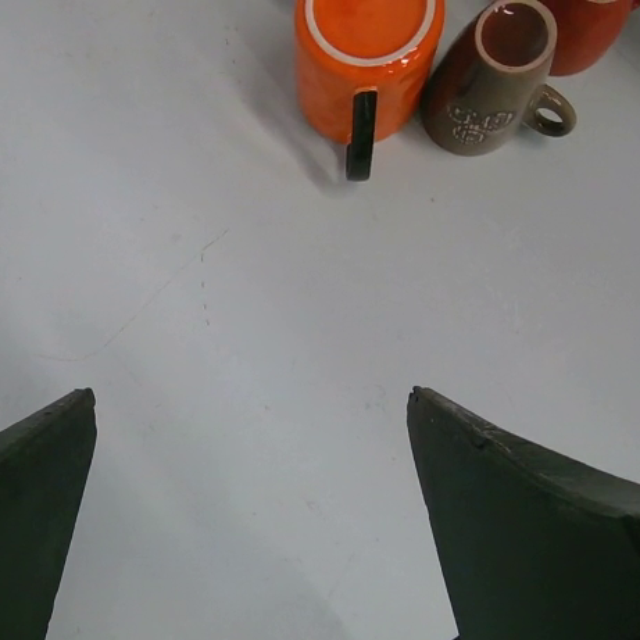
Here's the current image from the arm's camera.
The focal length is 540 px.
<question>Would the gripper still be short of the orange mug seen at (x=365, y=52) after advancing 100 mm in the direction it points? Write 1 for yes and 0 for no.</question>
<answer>1</answer>
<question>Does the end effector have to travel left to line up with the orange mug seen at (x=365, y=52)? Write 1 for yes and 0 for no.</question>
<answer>0</answer>
